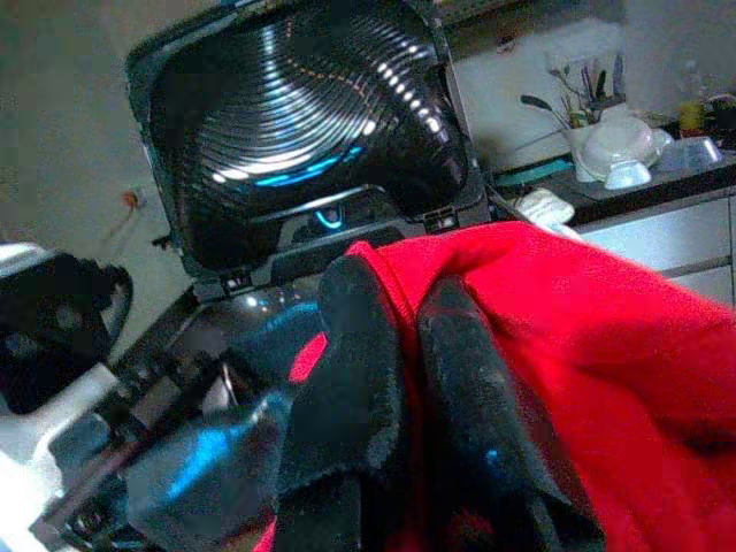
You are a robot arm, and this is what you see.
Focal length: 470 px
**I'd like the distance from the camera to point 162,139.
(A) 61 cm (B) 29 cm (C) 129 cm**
A

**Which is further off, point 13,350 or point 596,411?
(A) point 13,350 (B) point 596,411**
A

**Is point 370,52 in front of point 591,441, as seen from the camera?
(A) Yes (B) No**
B

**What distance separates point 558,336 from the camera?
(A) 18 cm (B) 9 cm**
B

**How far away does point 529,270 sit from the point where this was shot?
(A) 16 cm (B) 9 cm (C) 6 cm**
B

